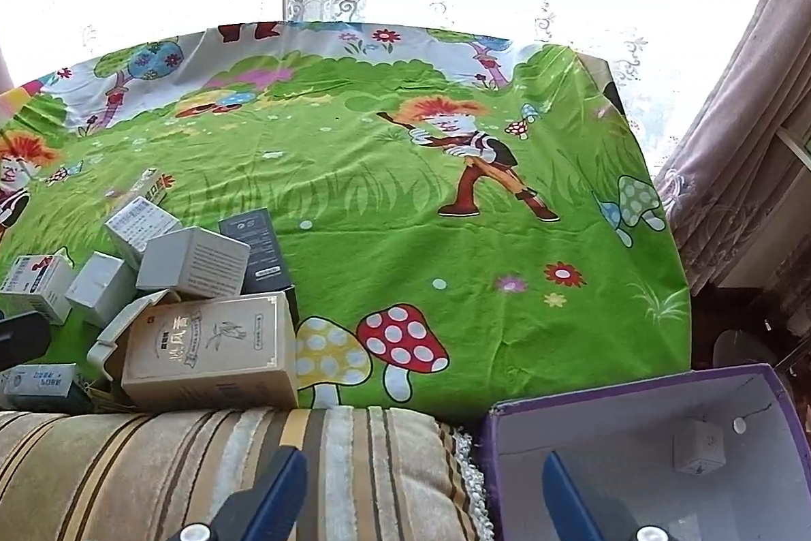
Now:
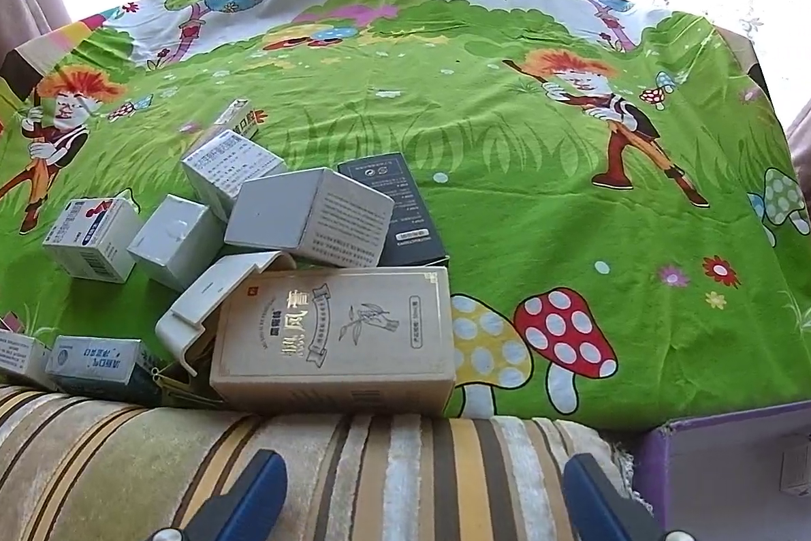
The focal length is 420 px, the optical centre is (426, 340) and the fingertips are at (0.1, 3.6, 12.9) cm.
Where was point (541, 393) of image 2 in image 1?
[379, 387]
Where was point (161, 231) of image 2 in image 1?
[90, 281]
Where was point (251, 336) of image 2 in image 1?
[148, 350]
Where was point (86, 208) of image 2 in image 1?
[32, 263]
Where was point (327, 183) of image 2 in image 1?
[197, 237]
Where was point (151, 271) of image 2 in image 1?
[83, 313]
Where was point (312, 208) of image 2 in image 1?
[187, 256]
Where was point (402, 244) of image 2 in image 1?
[260, 279]
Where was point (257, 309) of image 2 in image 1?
[153, 332]
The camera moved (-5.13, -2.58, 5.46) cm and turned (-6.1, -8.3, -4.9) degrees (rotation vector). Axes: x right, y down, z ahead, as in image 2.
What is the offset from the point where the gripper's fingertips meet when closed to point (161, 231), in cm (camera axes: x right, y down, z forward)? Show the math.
Same point in image 1: (90, 281)
Lens distortion: too large to triangulate
Estimated depth ≈ 20.2 cm
Right of the camera ≈ -15.3 cm
Down from the camera ≈ -6.3 cm
Offset = (right, down, depth) - fingertips = (-15.3, -6.3, 20.2) - (0.1, 3.6, 12.9) = (-15.4, -9.9, 7.3) cm
Between the fingers? no
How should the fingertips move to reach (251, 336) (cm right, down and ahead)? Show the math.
Same point in image 1: (148, 350)
Lens distortion: noticeable, but triangulation still works here
Without the rotation = (148, 350) rotated by (6.1, 8.3, 4.9) degrees = (229, 287)
Shift in y = 287 - 336 = -49 px
Pixels from centre = 287 - 340 = -53 px
Depth = (focal length · move down - pixels from centre · move ahead) / shift = (420 · (-2.58) - (-53) · 5.46) / (-49) = (-1083.6 - (-289.38)) / (-49) = -794.22 / (-49) = 16.2 cm
Right of the camera ≈ -7.1 cm
Down from the camera ≈ -0.2 cm
Offset = (right, down, depth) - fingertips = (-7.1, -0.2, 16.2) - (0.1, 3.6, 12.9) = (-7.2, -3.8, 3.3) cm
Between the fingers? no
